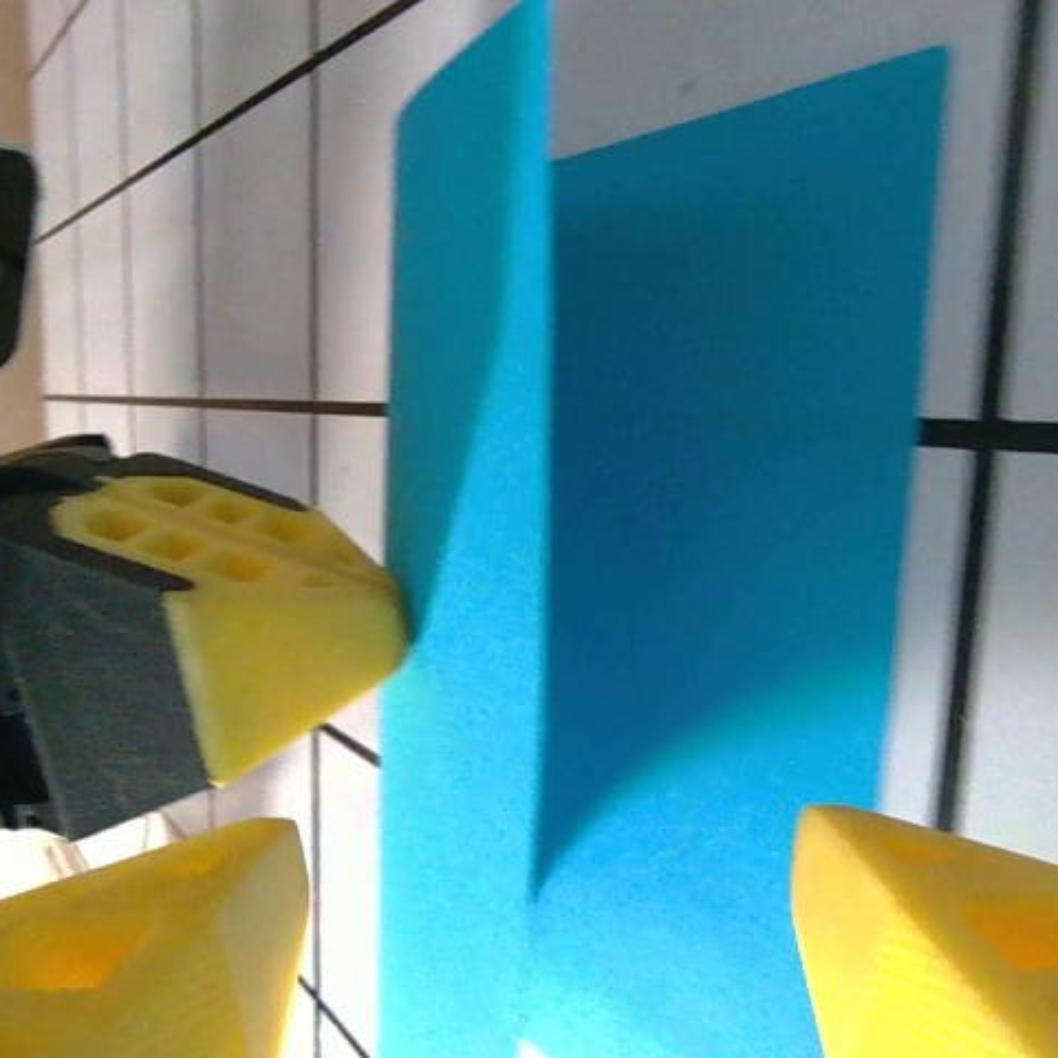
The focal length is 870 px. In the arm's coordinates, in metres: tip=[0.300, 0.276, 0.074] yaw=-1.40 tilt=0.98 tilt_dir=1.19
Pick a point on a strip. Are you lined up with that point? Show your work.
Strip: pixel (724, 596)
Going straight down, the gripper lands at: (864, 757)
Gap right in the image ≈ -0.025 m
Gap up in the image ≈ 0.022 m
Image right, in the arm's axes = (cos(yaw), sin(yaw)) = (cos(-1.40), sin(-1.40)) = (0.170, -0.985)
Image up, in the arm's axes = (-sin(yaw), cos(yaw)) = (0.985, 0.170)
Move = gap right * image right + gap up * image up = -0.025 * (0.170, -0.985) + 0.022 * (0.985, 0.170) = (0.017, 0.028) m
Target = tip + move = (0.300, 0.276) + (0.017, 0.028) = (0.317, 0.304) m
Distance to move = sqrt(0.017^2 + 0.028^2) = 0.033 m
Lined up (within 0.02 m)? 0.033 >= 0.02, so no
